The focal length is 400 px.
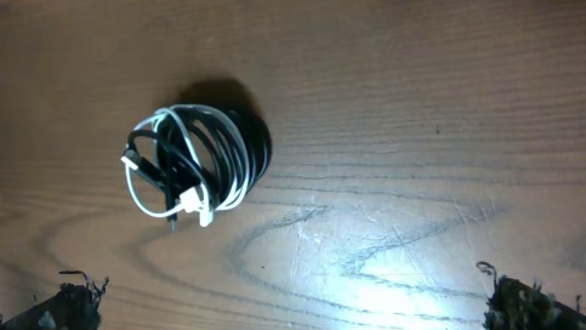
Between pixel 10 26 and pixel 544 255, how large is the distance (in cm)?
44.9

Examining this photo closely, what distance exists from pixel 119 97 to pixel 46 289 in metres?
0.220

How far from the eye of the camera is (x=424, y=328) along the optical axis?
27.8 centimetres

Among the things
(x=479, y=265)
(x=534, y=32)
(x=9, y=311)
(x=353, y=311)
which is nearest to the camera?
(x=534, y=32)

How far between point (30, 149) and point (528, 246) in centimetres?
41.0

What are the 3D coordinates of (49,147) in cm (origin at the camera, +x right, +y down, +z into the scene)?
(-22.0, -1.6, 34.9)

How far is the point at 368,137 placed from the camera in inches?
10.43

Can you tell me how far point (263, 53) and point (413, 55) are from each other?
9.9cm

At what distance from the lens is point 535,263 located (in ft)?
0.814

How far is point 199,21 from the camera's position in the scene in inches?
11.22

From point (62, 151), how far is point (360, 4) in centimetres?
28.0

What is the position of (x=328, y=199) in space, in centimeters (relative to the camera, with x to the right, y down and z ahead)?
(2.5, 2.5, 28.1)

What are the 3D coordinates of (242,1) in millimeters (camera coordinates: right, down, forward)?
(-35, -112, 273)

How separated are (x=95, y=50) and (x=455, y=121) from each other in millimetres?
277

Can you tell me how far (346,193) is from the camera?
27.6cm

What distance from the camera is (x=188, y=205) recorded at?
0.877 feet

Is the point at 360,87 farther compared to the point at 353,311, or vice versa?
the point at 353,311

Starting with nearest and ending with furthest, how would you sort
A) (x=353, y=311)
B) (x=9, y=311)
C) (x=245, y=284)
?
(x=353, y=311)
(x=245, y=284)
(x=9, y=311)

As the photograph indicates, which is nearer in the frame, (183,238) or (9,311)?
(183,238)

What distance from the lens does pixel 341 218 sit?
0.921 feet

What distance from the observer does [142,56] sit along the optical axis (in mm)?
304

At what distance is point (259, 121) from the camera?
28.6cm

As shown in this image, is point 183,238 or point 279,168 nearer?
point 279,168
